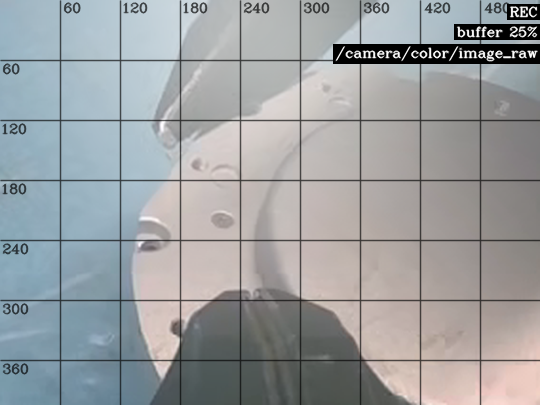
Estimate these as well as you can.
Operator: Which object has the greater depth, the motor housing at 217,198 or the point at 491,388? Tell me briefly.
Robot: The motor housing at 217,198, it's more distant.
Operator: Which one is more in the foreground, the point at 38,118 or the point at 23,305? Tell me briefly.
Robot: It's the point at 23,305.
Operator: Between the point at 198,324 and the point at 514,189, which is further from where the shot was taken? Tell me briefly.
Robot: I think the point at 514,189.
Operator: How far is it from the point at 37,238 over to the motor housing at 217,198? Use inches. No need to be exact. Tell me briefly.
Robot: The distance is about 2 inches.
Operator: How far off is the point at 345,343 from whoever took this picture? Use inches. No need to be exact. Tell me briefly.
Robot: Looks like 3 inches.
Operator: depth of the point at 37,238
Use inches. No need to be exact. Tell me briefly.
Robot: Close to 6 inches.
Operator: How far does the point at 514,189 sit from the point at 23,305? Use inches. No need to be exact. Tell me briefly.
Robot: Just about 4 inches.
